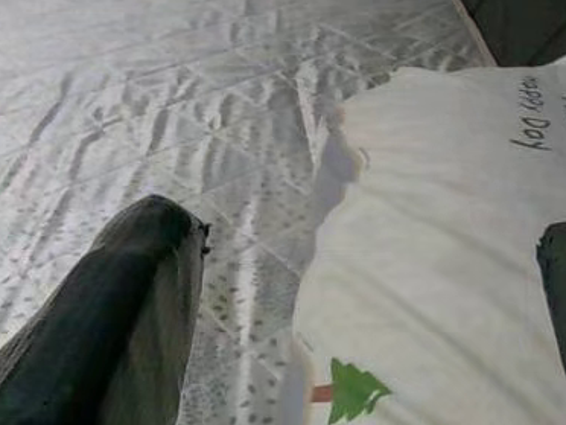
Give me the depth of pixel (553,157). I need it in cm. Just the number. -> 45.1
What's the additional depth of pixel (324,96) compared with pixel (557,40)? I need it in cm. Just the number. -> 11.7
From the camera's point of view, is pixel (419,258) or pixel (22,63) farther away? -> pixel (22,63)
